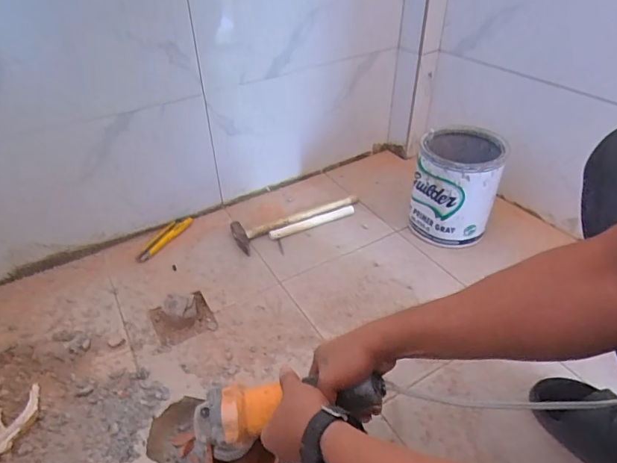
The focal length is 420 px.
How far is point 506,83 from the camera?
95.6 cm

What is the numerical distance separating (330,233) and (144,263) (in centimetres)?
42.1

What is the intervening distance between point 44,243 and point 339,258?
640 millimetres

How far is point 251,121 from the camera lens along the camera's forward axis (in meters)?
1.017

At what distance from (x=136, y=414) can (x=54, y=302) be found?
350 millimetres

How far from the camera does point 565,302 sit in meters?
0.386

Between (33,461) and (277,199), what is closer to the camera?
(33,461)

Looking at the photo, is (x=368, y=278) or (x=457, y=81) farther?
(x=457, y=81)

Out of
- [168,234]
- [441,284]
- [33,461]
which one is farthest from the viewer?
[168,234]

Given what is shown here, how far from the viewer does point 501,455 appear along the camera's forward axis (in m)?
0.602

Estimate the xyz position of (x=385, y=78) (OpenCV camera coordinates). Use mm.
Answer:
(200, -402, 1106)

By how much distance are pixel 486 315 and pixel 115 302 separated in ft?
2.289

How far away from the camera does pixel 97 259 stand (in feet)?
3.088

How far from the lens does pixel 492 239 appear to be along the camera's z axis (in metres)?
0.952

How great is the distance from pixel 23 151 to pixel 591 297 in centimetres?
91.4

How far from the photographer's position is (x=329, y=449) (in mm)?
377

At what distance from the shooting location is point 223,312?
0.803 metres

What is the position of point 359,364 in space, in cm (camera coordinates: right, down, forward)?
(5.7, 14.8, 47.8)

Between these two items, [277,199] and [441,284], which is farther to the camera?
[277,199]

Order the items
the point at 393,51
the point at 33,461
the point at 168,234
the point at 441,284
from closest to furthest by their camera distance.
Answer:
the point at 33,461 < the point at 441,284 < the point at 168,234 < the point at 393,51

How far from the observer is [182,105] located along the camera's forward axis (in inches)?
35.07

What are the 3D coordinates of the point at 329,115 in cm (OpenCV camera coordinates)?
(5.3, -30.5, 110.2)

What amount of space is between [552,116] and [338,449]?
34.39 inches
